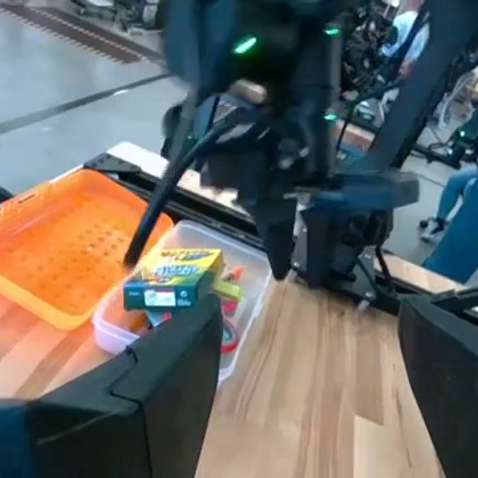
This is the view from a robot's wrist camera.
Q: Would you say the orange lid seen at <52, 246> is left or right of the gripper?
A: Left.
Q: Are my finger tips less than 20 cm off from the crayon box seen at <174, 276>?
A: No.
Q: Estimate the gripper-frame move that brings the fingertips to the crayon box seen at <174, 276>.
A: Left: 4.5 in, then down: 4.7 in, then forward: 11.4 in.
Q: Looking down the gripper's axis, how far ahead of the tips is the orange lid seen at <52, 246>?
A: 13.4 in.
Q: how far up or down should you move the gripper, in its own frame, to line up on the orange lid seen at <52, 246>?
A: Down: 4.2 in.
